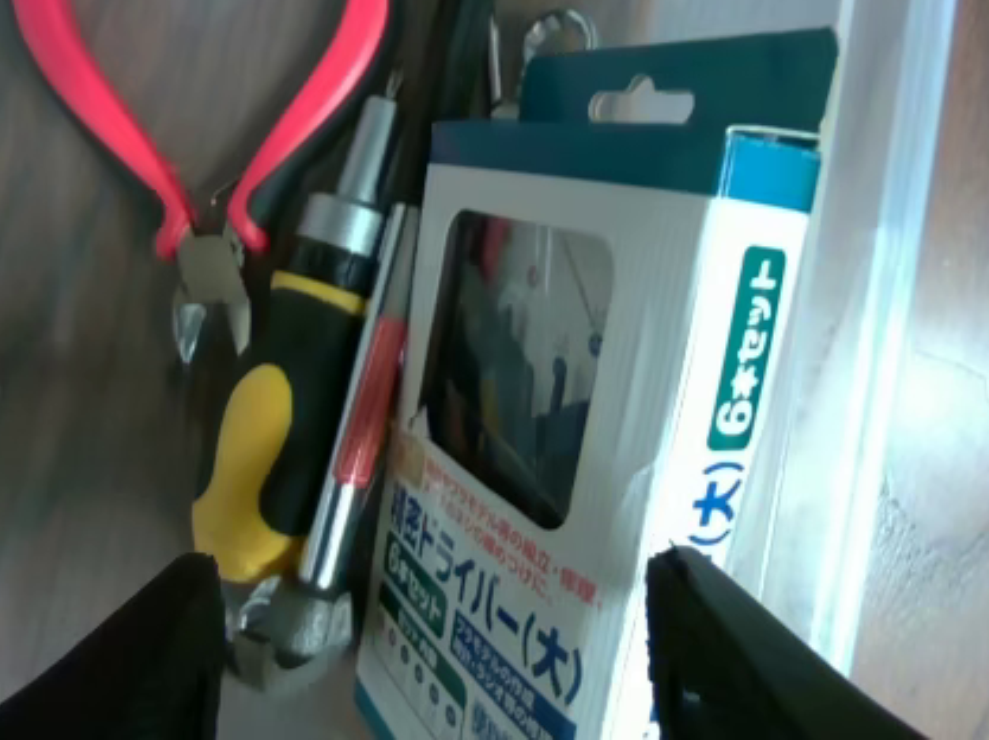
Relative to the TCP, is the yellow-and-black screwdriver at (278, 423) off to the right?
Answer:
Nope
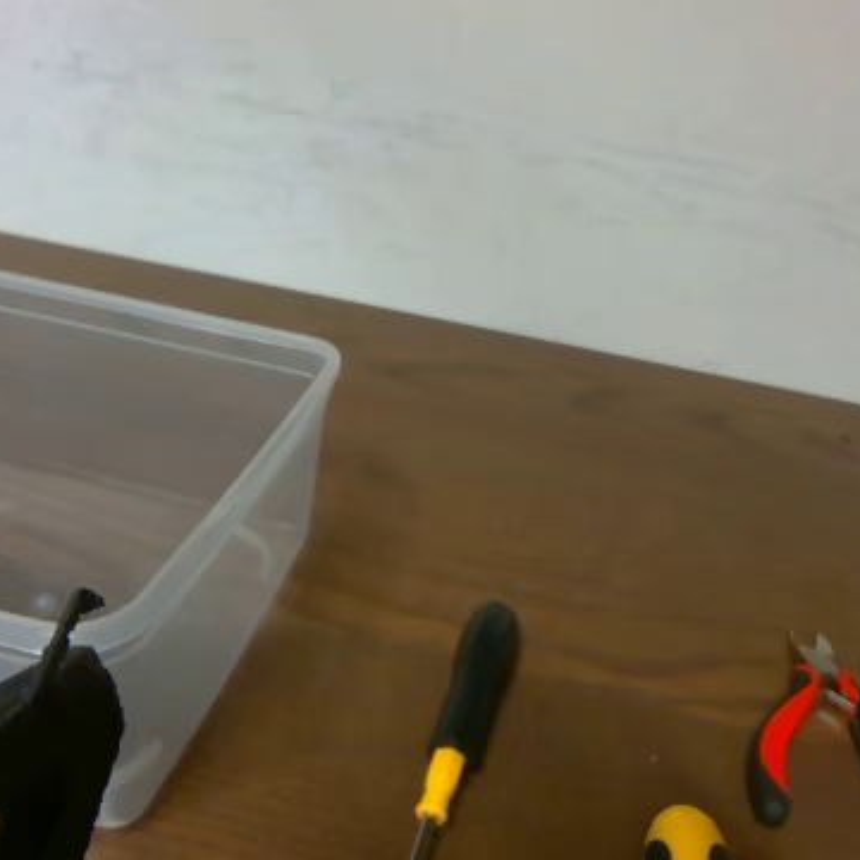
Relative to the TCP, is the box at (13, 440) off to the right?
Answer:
Nope
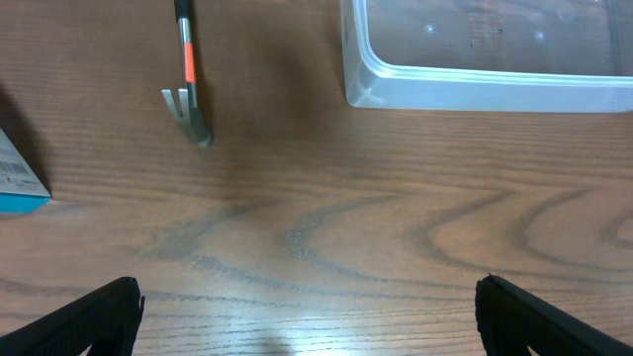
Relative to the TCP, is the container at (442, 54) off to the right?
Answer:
Yep
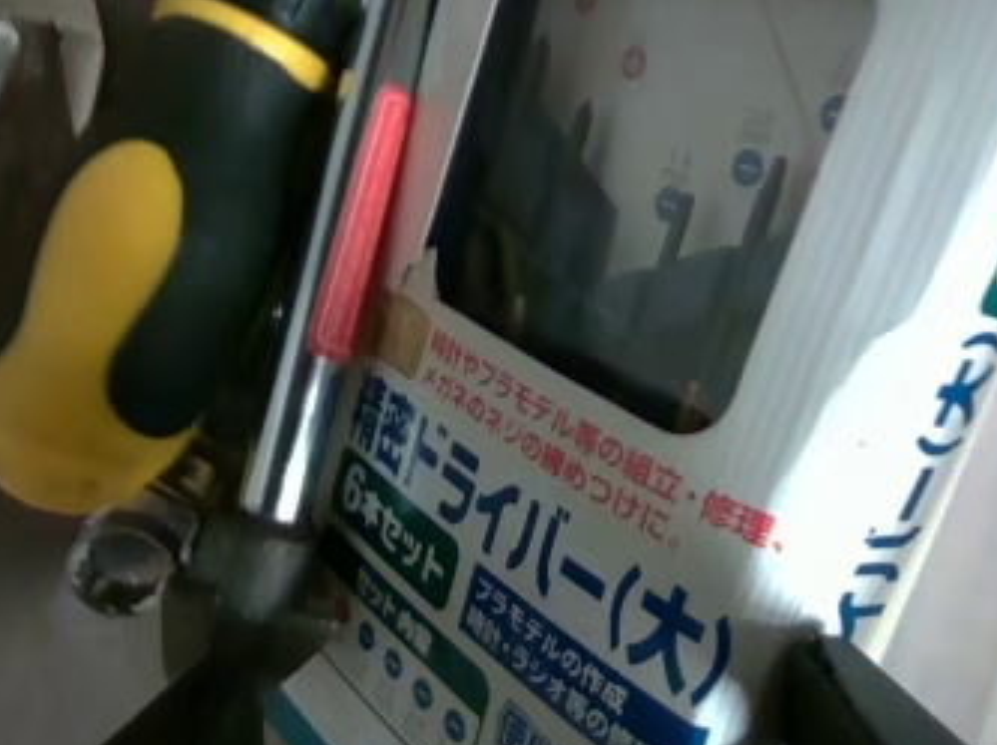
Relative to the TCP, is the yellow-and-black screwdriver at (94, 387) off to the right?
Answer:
Nope
